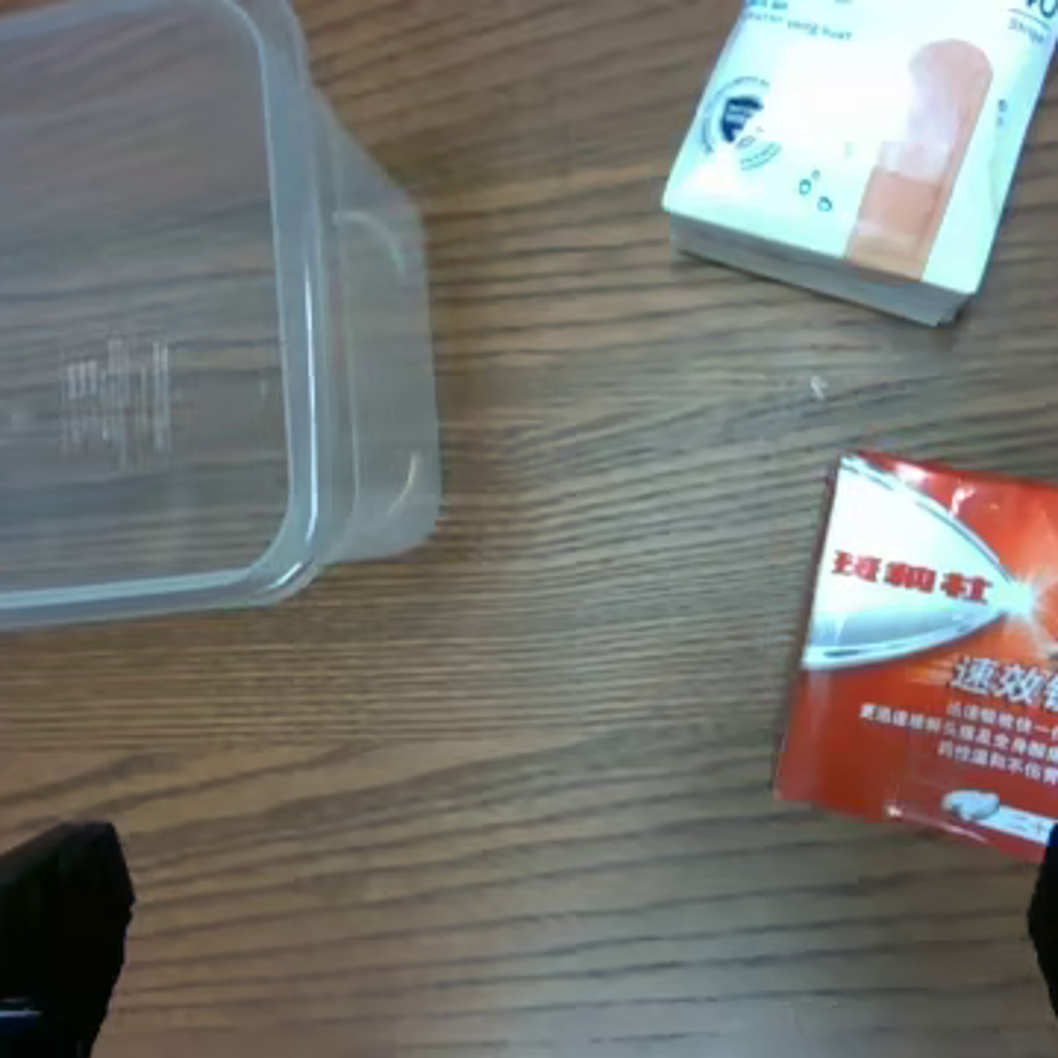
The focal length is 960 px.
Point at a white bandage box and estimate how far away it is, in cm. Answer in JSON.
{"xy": [871, 133], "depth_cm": 22.4}
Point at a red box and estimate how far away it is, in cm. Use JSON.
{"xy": [962, 677], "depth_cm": 22.5}
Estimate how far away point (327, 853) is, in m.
0.295
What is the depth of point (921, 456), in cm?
25.6
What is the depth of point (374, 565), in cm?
29.4
